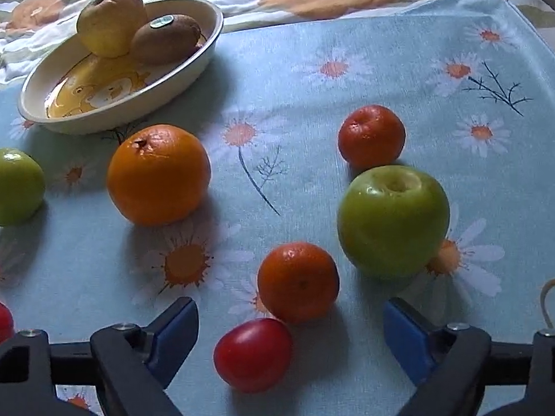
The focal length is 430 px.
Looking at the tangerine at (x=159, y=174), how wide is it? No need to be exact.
59 millimetres.

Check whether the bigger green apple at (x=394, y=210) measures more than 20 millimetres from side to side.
Yes.

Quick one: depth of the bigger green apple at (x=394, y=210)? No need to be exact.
173 millimetres.

